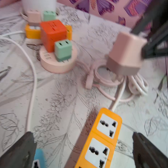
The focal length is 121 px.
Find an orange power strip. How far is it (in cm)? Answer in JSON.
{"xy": [101, 144], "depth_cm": 20.4}
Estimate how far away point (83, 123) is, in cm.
25.4
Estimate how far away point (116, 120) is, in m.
0.24
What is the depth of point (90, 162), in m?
0.19
